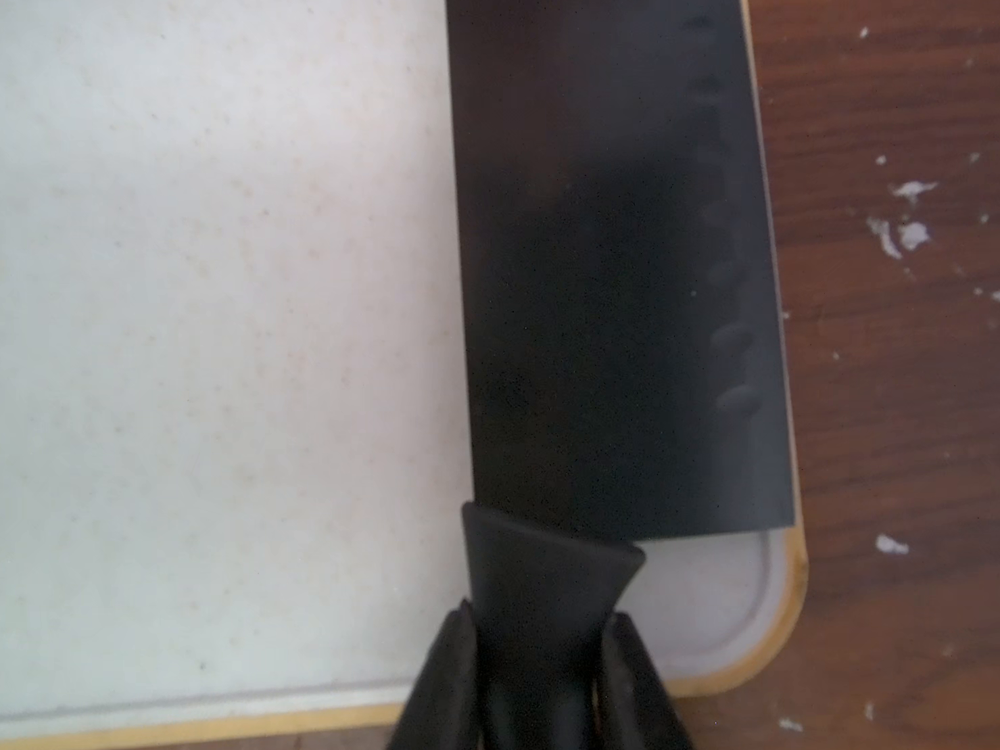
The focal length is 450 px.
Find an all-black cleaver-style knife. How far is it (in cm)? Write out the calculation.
Location: (627, 375)
Edge pixels: (461, 253), (769, 234)
Apparent size = sqrt((769 - 461)^2 + (253 - 234)^2) = 309 px
Physical size: about 6.7 cm
Depth = focal length * physical size / apparent size = 450 * 6.7 / 309 = 9.8 cm
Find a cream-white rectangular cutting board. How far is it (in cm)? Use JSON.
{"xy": [162, 468], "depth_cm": 10.7}
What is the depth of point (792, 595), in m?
0.101
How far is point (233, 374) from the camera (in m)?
0.107
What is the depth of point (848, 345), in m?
0.107
